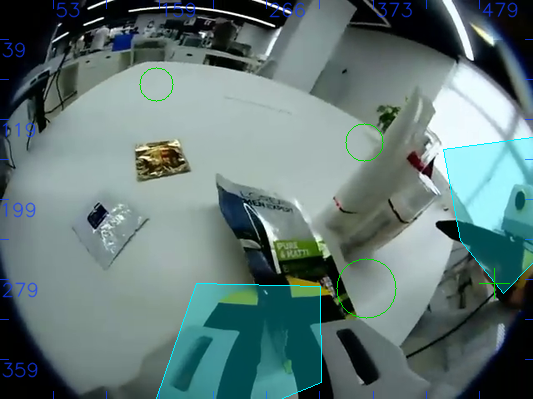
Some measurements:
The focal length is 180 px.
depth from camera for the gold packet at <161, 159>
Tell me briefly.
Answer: The depth is 7 inches.
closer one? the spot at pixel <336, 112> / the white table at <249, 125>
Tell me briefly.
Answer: The white table at <249, 125>, it seems.
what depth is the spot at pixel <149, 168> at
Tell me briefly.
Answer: About 6 inches from the camera.
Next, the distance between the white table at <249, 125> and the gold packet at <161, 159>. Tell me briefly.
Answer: Just about 8 inches.
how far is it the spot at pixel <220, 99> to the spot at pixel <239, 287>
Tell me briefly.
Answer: Straight line: 16 inches.
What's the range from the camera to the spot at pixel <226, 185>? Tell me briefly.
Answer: The spot at pixel <226, 185> sits about 6 inches away.
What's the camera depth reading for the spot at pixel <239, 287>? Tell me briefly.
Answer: 5 inches, roughly.
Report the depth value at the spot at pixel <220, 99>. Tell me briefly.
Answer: Approximately 15 inches.
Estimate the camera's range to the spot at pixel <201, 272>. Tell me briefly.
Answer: Somewhere near 5 inches.
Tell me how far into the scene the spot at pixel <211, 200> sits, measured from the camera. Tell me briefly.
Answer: Close to 7 inches.
